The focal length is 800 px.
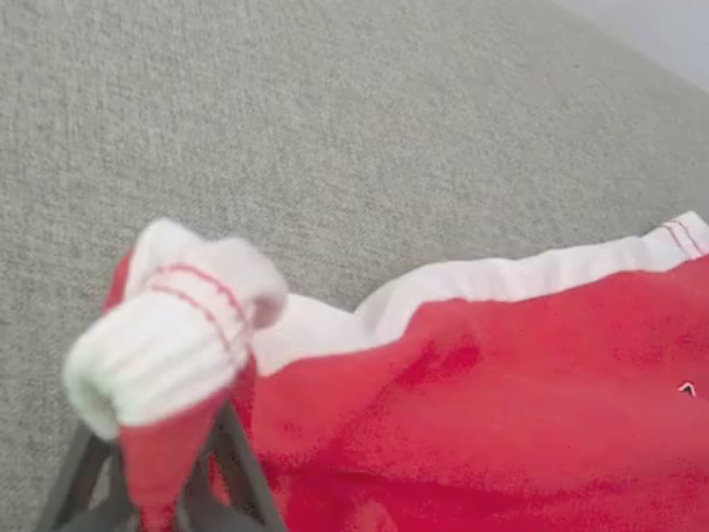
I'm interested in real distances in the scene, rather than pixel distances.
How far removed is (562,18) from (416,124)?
162 mm

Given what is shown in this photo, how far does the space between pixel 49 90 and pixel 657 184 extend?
0.260 m

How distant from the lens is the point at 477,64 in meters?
0.308

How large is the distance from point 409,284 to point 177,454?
0.130 metres

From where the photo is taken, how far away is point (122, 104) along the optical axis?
0.588 ft

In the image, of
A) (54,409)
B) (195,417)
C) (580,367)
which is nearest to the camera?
(195,417)

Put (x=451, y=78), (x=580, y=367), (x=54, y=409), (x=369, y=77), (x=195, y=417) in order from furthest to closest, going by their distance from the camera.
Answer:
(x=451, y=78) → (x=369, y=77) → (x=580, y=367) → (x=54, y=409) → (x=195, y=417)

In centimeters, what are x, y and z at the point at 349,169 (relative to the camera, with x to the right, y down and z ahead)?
(-0.2, -2.6, 22.3)

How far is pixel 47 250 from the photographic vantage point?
0.147 meters

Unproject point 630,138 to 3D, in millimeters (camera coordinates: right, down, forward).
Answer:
(110, -52, 358)

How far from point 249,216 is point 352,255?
3.1 cm

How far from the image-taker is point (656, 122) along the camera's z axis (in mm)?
387

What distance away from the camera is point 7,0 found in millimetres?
173

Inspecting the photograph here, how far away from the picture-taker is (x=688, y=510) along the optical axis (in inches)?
8.27

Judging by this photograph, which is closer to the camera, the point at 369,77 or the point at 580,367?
the point at 580,367

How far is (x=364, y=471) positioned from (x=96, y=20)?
0.123 metres

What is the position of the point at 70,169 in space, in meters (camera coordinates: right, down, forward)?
(-0.059, -0.020, 0.160)

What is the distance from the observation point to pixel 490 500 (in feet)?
0.554

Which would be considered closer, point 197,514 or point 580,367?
point 197,514

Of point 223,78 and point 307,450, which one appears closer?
point 307,450

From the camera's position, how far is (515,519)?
6.80 inches

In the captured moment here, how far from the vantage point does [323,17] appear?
25.9 centimetres

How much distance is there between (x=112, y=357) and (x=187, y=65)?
0.144 meters
